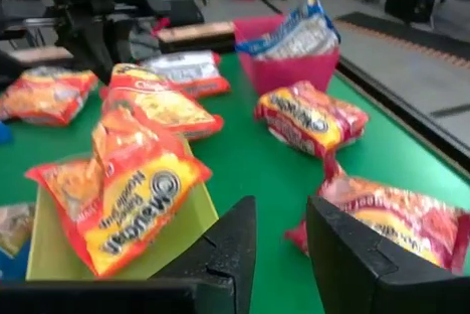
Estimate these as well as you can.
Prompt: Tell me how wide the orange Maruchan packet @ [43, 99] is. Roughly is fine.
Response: 11 cm

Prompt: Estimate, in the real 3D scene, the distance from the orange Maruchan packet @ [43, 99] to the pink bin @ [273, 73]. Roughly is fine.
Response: 31 cm

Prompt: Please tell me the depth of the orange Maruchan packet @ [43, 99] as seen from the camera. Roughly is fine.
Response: 44 cm

